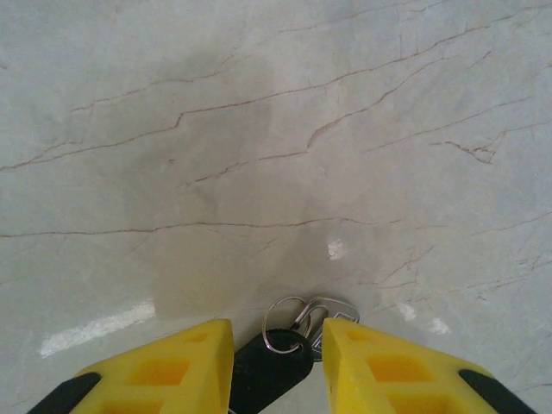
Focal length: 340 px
[INFO] Up/down to aim the jaws at the black key near [270, 373] (camera frame): down
[INFO] the black key near [270, 373] sideways correction: left by 0.002 meters
